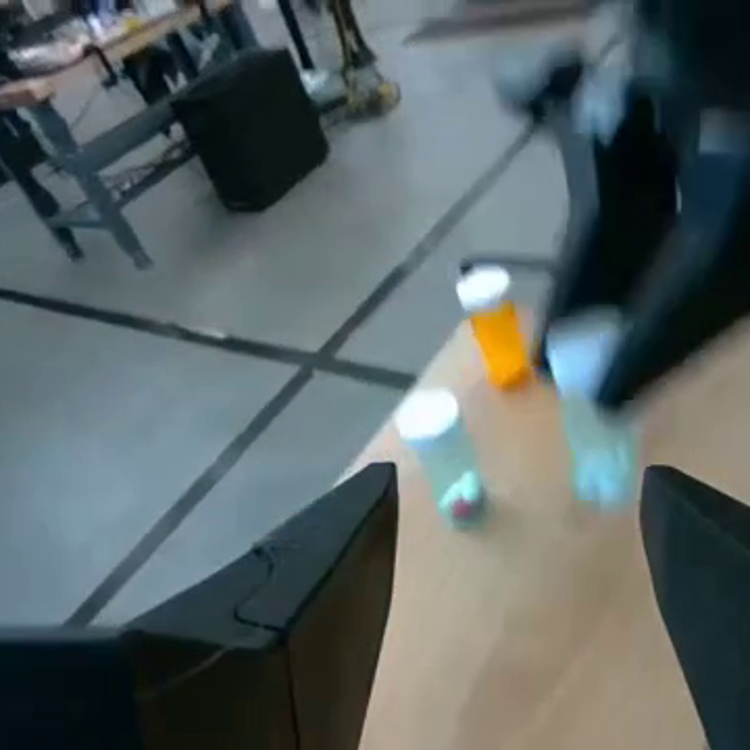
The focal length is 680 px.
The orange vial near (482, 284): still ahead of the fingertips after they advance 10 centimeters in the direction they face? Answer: yes
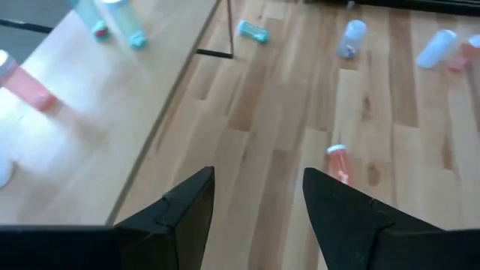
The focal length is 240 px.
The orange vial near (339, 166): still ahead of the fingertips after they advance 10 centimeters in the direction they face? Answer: yes
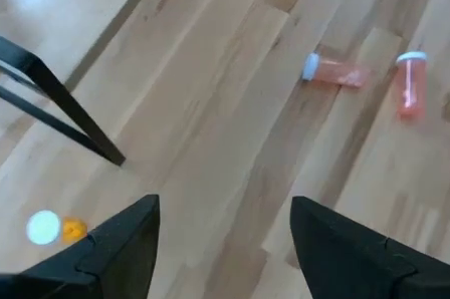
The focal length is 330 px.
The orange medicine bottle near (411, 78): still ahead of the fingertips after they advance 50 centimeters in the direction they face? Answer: no
